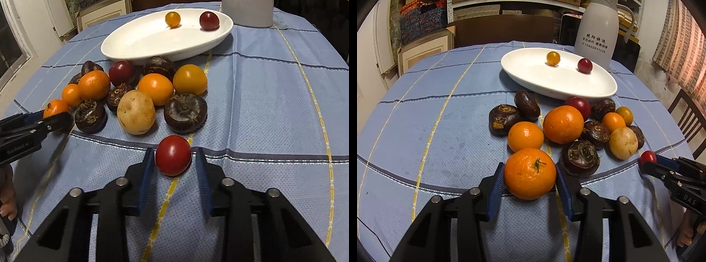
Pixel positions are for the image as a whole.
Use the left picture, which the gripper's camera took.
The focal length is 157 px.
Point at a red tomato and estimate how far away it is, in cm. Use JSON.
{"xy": [173, 155], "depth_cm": 11.3}
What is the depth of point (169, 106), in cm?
14.5
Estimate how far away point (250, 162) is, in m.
0.12
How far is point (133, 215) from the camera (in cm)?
6.5
